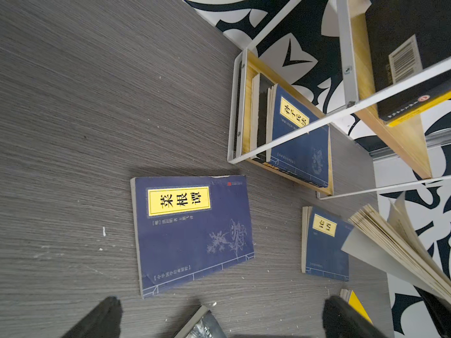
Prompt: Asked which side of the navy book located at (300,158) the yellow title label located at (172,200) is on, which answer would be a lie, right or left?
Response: Right

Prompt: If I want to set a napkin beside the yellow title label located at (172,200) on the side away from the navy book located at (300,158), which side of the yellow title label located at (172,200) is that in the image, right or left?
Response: Left

